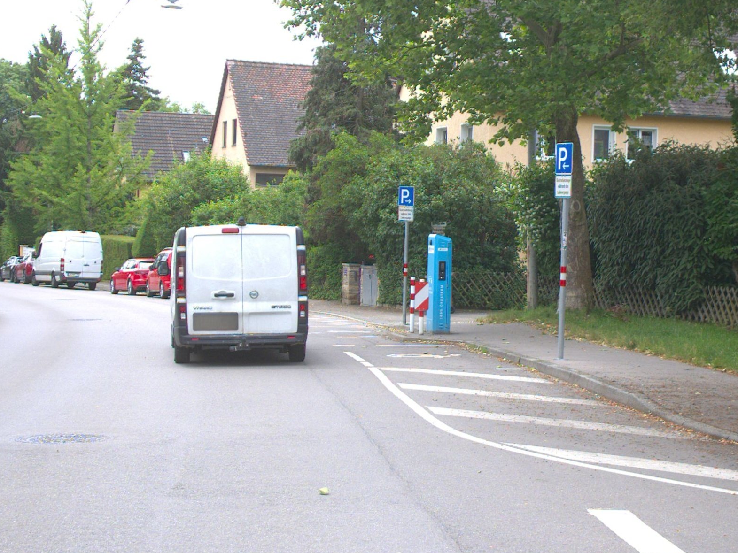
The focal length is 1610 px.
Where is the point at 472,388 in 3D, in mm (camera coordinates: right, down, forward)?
(1216, 1318, 18952)

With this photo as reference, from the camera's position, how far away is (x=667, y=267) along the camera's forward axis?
31.5 m

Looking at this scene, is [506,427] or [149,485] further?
[506,427]

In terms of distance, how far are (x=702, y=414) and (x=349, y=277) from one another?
33.4m

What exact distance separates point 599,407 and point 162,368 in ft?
22.3

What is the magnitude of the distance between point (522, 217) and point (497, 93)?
13343mm

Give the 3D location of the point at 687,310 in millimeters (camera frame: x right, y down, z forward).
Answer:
(6092, 634, 30797)

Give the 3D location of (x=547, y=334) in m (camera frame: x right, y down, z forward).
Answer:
(3.21, 1.02, 28.83)

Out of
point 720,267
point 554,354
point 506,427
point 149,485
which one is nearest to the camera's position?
point 149,485

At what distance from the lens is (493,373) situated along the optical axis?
828 inches

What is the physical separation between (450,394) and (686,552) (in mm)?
9654

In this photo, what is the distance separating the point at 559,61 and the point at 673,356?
817cm

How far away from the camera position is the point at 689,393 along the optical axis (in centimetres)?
1743

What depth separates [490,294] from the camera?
42.6m

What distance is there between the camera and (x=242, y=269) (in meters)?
21.4

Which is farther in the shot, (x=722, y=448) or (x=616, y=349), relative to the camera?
(x=616, y=349)

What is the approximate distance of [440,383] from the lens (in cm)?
1972

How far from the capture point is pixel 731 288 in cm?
3030

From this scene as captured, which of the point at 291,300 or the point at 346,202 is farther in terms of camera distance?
the point at 346,202

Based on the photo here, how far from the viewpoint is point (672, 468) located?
39.7 ft

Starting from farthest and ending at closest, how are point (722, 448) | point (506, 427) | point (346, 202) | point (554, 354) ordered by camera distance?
point (346, 202), point (554, 354), point (506, 427), point (722, 448)

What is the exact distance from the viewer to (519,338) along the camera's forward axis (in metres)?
27.4

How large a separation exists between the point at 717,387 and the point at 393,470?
24.5ft
